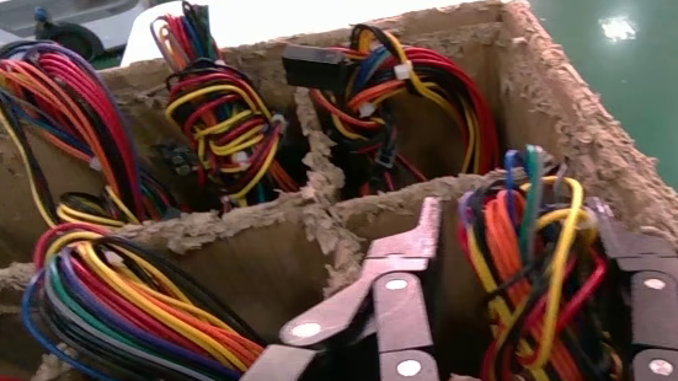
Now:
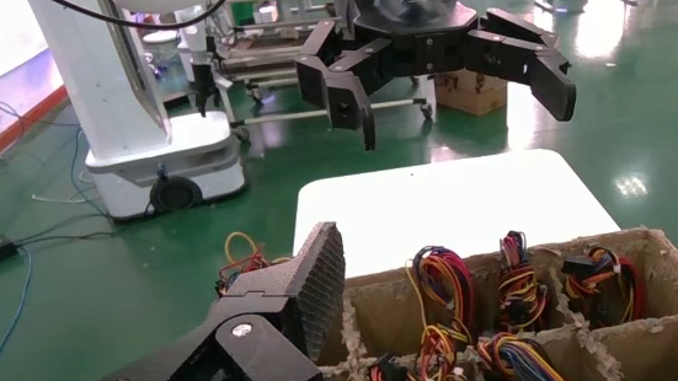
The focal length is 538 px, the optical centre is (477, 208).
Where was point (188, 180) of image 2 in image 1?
[80, 26]
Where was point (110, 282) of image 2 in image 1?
hidden
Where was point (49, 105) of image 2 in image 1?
out of view
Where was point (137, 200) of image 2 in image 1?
hidden
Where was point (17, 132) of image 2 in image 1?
out of view
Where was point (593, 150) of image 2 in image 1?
out of view
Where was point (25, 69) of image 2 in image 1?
out of view
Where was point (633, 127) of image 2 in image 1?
out of view
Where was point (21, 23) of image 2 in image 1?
out of view
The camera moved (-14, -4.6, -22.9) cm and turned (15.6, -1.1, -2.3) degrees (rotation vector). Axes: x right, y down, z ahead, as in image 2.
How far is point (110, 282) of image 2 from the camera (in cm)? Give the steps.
Same point in image 1: hidden, so can't triangulate
Depth by eye ≈ 195.8 cm
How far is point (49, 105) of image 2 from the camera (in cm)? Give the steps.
Same point in image 1: out of view, so can't triangulate
Depth by eye ≈ 351.3 cm
